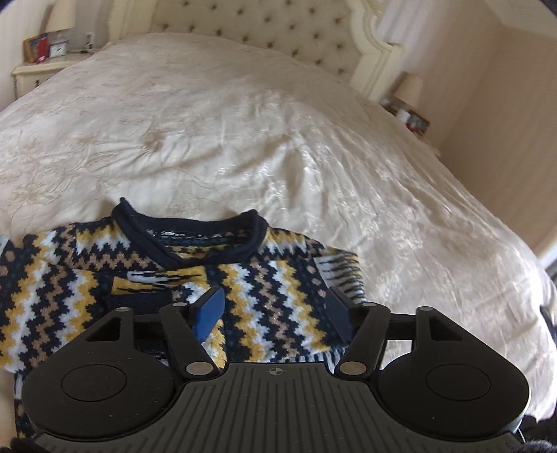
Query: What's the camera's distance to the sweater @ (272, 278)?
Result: The sweater @ (272, 278) sits 30.5 cm from the camera.
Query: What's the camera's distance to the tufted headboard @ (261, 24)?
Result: The tufted headboard @ (261, 24) sits 113.7 cm from the camera.
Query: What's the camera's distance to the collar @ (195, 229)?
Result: The collar @ (195, 229) sits 32.0 cm from the camera.
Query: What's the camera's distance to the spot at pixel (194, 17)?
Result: The spot at pixel (194, 17) sits 102.8 cm from the camera.
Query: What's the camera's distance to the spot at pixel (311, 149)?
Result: The spot at pixel (311, 149) sits 63.6 cm from the camera.
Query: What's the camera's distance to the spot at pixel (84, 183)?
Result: The spot at pixel (84, 183) sits 29.6 cm from the camera.
